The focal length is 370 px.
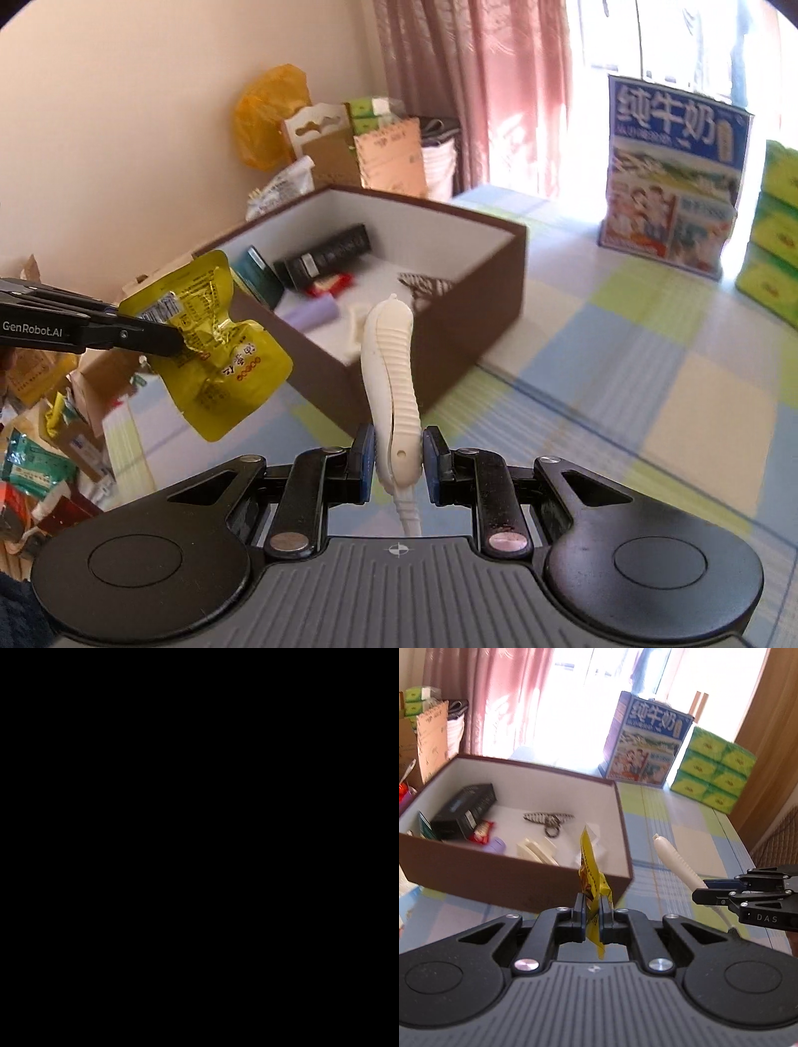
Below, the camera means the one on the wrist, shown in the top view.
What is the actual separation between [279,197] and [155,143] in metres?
0.745

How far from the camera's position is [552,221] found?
60.4cm

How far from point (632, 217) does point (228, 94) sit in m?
1.682

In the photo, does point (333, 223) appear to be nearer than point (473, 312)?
No

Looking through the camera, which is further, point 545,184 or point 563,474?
point 545,184

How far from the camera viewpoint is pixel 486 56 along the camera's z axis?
119.1 cm

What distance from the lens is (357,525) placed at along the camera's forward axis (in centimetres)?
26.8

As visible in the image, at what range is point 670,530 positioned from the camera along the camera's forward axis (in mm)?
50

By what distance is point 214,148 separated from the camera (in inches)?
54.05

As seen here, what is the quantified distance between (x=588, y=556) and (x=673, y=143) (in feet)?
1.801

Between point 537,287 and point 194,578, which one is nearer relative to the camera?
point 194,578

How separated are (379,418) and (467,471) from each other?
5.7 cm

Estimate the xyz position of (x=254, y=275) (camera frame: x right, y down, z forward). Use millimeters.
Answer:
(-202, -94, 482)

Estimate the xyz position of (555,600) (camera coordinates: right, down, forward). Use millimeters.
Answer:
(23, 38, 42)

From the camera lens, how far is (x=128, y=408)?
39.1 centimetres

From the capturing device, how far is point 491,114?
138.6 centimetres

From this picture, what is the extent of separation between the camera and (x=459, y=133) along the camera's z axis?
1.497m

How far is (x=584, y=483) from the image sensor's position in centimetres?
7.6

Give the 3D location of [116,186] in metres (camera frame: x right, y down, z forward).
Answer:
(-1.209, -0.666, 1.127)

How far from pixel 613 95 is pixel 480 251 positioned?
0.307m

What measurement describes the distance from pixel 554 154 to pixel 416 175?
23.45 inches

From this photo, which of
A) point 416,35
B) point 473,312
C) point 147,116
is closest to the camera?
point 473,312

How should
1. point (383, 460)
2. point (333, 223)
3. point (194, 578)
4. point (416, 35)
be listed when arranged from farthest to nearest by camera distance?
point (416, 35) → point (333, 223) → point (383, 460) → point (194, 578)
